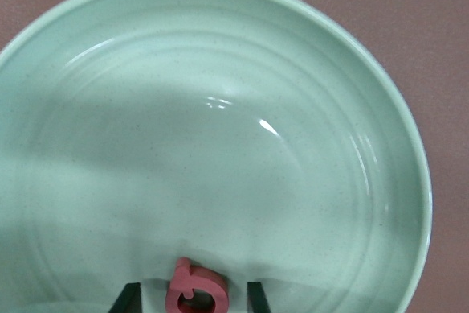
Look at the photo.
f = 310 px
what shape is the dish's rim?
The rim is round, though part of it is cut off by the frame.
how far is the pink letter at (196, 294) away from the gripper tips
~0.4 in
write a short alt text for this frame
A gripper's dark fingertips on either side of a small reddish object over a pale green dish.
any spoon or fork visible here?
No, none visible.
State the up/down offset of the pale green plate at (196, 111) from the gripper's pointing line in the tool frame.
3.7 in up
